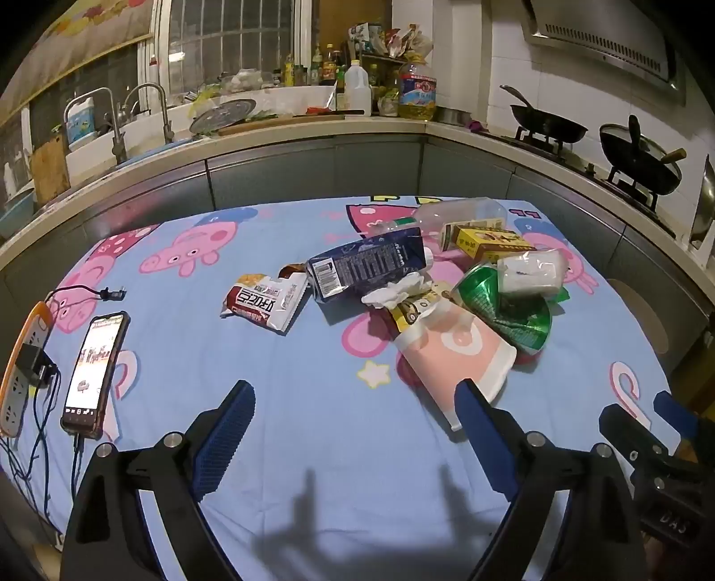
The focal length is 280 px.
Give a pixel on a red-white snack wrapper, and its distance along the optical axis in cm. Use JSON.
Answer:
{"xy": [264, 304], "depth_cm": 26.8}

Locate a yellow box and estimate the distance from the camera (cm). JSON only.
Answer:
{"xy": [486, 241], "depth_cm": 28.8}

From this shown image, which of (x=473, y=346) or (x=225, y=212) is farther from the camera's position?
(x=225, y=212)

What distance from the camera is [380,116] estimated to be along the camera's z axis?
0.973 meters

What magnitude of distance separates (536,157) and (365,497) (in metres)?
0.835

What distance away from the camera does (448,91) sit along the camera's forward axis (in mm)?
1015

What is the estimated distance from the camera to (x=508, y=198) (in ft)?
2.285

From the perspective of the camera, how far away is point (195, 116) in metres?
0.766

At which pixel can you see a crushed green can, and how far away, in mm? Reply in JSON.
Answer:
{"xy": [505, 304], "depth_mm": 211}

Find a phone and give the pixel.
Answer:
[96,366]

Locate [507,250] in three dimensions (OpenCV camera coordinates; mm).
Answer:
(185, -67, 286)

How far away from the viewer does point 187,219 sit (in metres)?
0.470

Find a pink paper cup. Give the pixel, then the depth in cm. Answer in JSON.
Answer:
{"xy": [455, 352], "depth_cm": 19.1}

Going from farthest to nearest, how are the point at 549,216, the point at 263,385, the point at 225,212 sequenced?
the point at 549,216 > the point at 225,212 > the point at 263,385

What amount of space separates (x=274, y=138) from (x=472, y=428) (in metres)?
0.765

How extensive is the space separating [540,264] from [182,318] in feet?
1.193

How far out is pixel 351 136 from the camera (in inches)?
28.84

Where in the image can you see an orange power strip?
[19, 371]

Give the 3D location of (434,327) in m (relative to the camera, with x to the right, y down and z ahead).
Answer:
(0.060, 0.015, 0.196)

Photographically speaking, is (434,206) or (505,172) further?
(505,172)

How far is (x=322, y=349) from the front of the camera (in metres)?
0.248

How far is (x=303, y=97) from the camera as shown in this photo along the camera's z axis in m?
0.942

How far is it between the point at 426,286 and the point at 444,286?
1.41 inches
